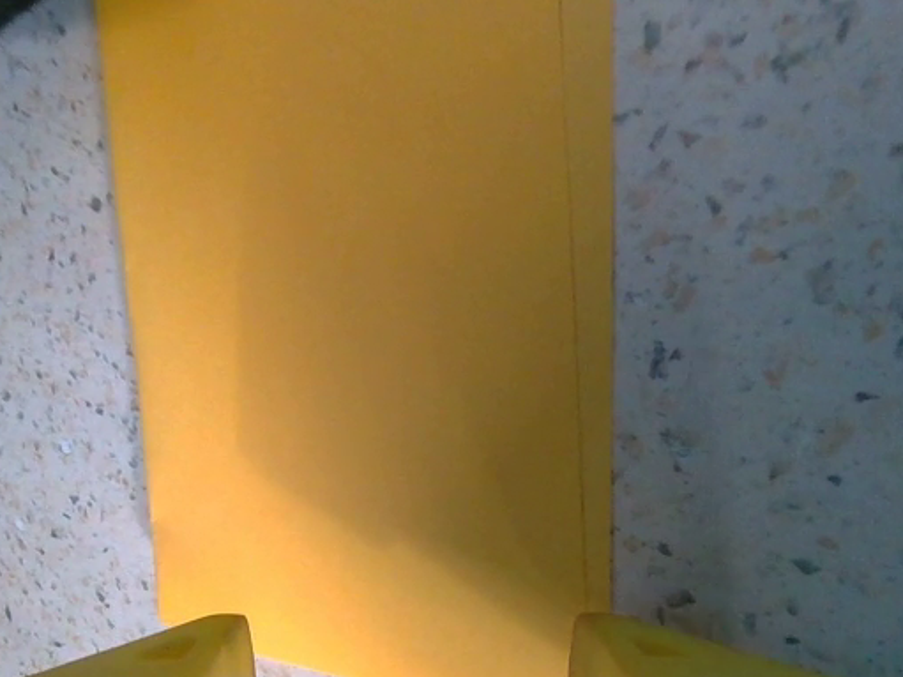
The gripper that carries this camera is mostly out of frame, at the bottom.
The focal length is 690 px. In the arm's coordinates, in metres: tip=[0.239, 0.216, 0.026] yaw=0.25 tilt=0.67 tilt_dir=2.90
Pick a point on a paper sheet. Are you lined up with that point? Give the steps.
Paper sheet: pixel (359, 147)
Where the gripper would land if lowered vertically: (478, 598)
Error right in the picture ≈ -0.021 m
Error up in the picture ≈ 0.069 m
Picture right, in the arm's axes = (cos(yaw), sin(yaw)) = (cos(0.25), sin(0.25)) = (0.969, 0.247)
Picture up, in the arm's axes = (-sin(yaw), cos(yaw)) = (-0.247, 0.969)
Move = error right × picture right + error up × picture up = -0.021 × (0.969, 0.247) + 0.069 × (-0.247, 0.969) = (-0.037, 0.062) m
Target = tip + move = (0.239, 0.216) + (-0.037, 0.062) = (0.202, 0.278) m
Distance to move = √((-0.037)² + 0.062²) = 0.072 m
Lined up (within 0.02 m)? 0.072 ≥ 0.02, so no
